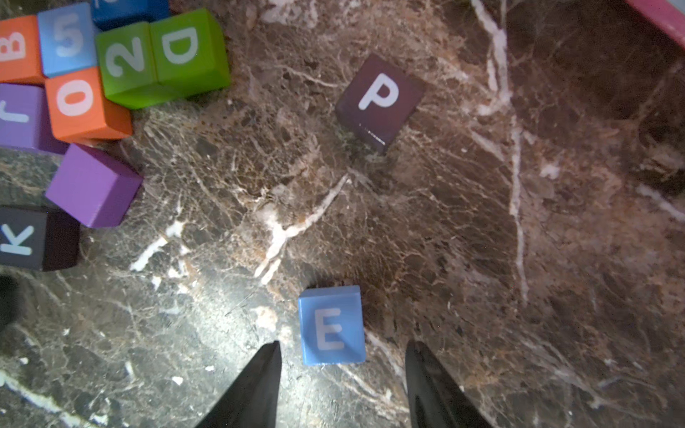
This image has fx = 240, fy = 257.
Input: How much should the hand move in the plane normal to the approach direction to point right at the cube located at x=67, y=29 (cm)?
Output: 13.8 cm left / 11.4 cm up
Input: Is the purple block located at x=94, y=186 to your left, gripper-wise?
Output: yep
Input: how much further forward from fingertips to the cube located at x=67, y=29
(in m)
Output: 0.084 m
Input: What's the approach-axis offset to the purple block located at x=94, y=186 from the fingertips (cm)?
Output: 5.1 cm
